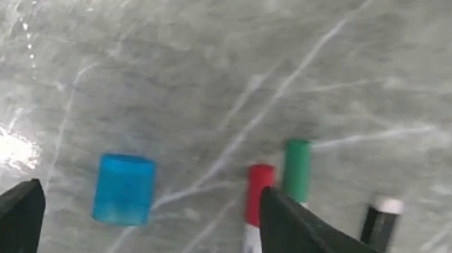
The lateral correction needed for the small blue pen cap is to the left.
Ignoring sideways offset, the small blue pen cap is ahead of the fingertips along the gripper's axis by 5 cm.
